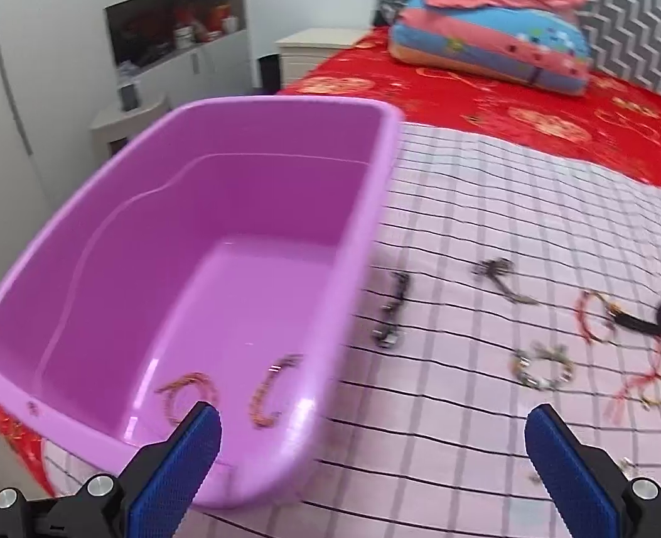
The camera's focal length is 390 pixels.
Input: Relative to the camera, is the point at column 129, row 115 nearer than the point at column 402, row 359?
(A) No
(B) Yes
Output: A
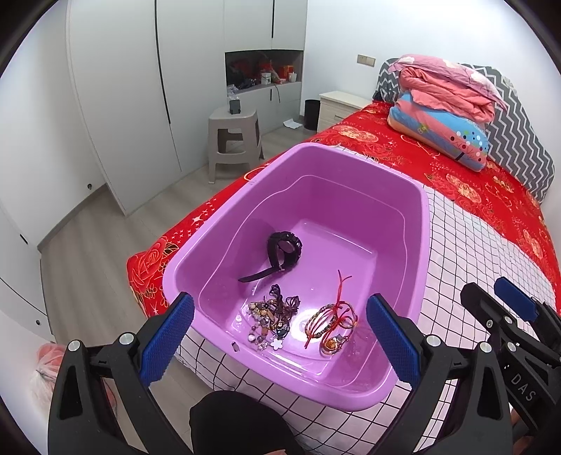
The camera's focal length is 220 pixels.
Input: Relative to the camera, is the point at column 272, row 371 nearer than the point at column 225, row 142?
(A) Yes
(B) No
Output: A
